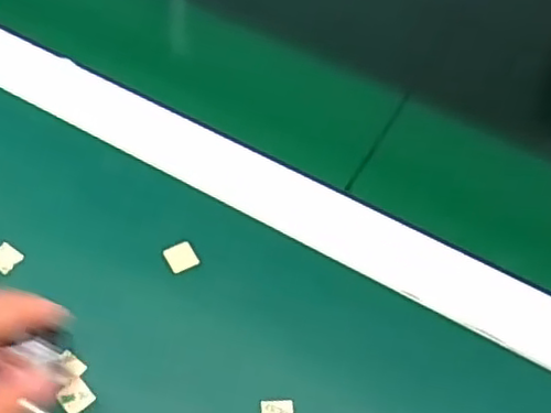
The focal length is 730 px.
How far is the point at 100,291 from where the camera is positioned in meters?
0.387

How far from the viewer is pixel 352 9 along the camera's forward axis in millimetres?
1497

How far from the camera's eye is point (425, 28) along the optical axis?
1.385 meters

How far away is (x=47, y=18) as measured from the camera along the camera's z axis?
1.391 metres

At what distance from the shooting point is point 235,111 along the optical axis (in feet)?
5.368

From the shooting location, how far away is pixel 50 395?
0.292m

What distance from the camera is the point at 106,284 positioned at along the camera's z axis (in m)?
0.389

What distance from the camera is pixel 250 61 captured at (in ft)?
5.268

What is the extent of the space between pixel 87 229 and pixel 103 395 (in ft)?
0.338

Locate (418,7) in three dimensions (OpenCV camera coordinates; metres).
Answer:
(0.246, -0.352, 1.400)

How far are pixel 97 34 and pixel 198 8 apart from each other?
26.3 cm

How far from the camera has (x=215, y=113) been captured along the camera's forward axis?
1644 mm

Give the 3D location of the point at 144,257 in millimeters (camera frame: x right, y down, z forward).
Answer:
(-73, 28, 400)

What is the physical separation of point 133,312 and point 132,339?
0.016 m

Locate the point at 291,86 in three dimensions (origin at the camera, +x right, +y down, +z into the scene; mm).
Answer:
(26, -248, 1585)

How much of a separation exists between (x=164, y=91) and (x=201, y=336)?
1280 mm
